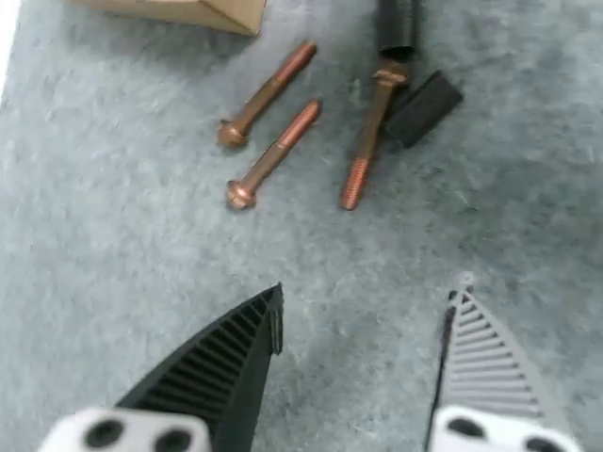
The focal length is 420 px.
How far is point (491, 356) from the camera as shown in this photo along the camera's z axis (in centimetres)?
8.7

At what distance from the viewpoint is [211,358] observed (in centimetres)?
9.5

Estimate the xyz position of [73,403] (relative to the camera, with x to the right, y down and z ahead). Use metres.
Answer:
(-0.194, 0.151, 0.360)

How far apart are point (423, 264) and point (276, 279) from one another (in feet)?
0.288

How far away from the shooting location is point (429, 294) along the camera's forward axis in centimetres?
21.4

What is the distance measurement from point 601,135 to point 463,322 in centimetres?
12.9

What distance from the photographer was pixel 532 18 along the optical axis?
0.597 ft

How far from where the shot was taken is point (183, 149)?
28.0 cm

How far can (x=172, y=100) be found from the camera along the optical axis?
28.1cm

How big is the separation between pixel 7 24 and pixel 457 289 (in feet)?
1.346

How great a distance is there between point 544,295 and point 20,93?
41.1 cm

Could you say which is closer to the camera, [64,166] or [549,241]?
[549,241]

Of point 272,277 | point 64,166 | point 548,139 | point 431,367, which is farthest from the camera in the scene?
point 64,166

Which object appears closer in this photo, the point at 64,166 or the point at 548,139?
the point at 548,139

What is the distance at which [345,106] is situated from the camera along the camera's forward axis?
8.90 inches

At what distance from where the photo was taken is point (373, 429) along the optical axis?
23.5 cm

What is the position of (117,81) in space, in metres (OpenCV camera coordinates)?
(-0.132, -0.103, 0.304)
